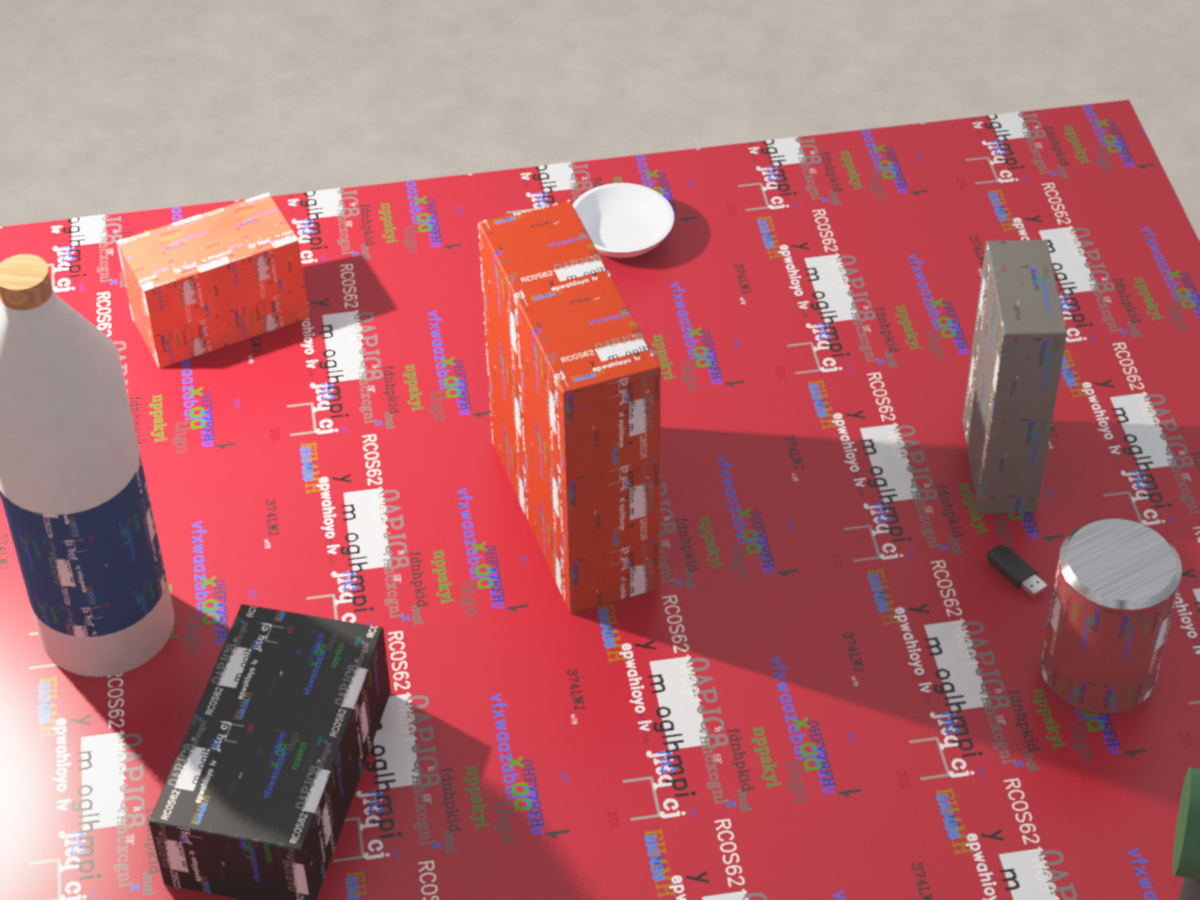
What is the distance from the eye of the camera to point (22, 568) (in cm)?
155.1

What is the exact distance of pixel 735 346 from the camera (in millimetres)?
1802

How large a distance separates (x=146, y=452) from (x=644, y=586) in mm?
372

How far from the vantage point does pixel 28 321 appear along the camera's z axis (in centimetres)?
141.0

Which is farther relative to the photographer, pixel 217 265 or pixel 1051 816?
pixel 217 265

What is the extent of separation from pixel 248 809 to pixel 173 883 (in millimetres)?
80

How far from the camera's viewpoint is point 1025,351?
5.168ft

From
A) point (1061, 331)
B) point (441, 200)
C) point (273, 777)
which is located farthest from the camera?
point (441, 200)

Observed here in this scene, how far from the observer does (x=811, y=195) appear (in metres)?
1.92

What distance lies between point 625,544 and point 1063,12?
226.9cm

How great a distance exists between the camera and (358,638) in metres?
1.53

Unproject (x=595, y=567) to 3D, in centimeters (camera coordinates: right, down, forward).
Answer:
(-0.3, 7.6, 160.4)

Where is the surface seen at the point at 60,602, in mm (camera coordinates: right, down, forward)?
(-337, 95, 1547)

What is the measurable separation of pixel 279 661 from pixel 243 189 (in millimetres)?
1959

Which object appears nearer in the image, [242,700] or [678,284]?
[242,700]

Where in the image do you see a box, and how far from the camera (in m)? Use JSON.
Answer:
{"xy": [1013, 375], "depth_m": 1.590}

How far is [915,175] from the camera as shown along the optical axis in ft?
6.34

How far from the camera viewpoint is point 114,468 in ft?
4.87
